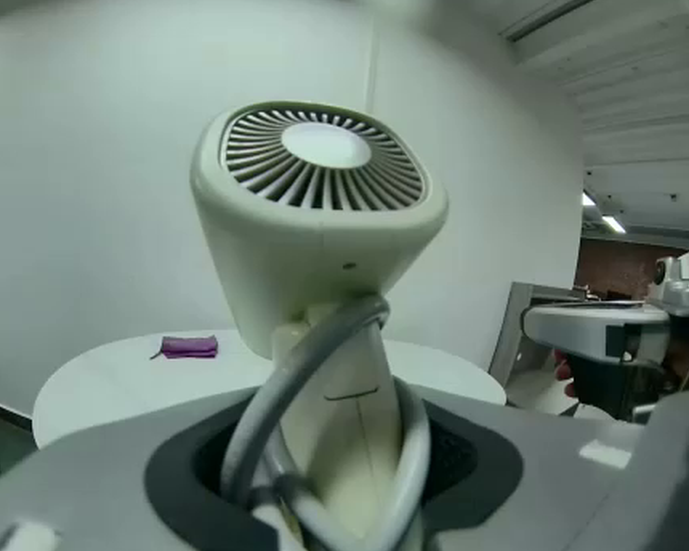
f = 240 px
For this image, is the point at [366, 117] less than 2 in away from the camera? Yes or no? No.
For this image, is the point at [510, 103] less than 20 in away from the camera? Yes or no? No.
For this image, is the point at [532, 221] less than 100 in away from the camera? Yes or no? Yes.
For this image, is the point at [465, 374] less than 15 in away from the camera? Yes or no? No.
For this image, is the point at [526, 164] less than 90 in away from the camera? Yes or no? Yes.
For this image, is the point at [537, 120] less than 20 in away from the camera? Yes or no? No.
